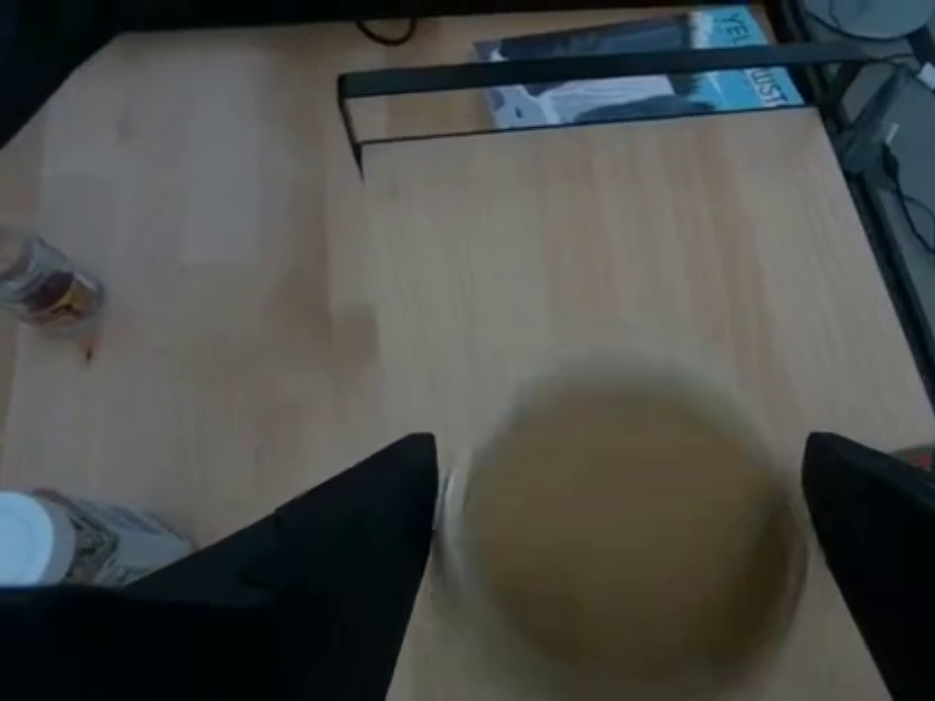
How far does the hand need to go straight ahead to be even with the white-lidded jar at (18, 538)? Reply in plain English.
Along the tool axis, the white-lidded jar at (18, 538) sits beyond the tool tip by 8.8 cm.
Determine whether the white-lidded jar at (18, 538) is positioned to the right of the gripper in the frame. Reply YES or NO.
NO
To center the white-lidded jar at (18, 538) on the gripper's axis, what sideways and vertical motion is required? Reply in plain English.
The in-plane displacement from the gripper axis to the white-lidded jar at (18, 538) amounts to 20.4 cm left and 8.5 cm down.
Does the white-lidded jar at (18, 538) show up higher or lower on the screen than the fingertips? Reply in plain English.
The white-lidded jar at (18, 538) is lower in the frame.
